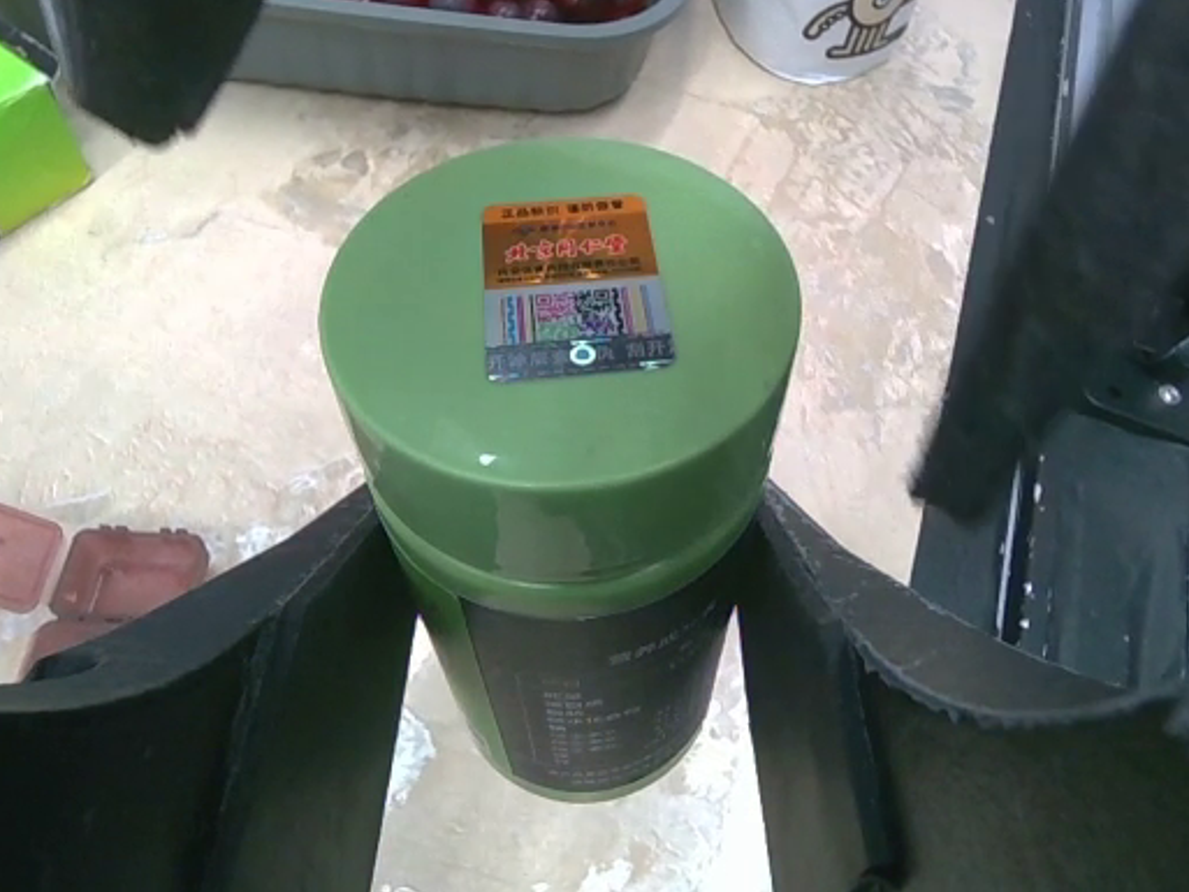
Query: Quick one: is the round green lid under 3 centimeters wide? (Y/N)
Result: N
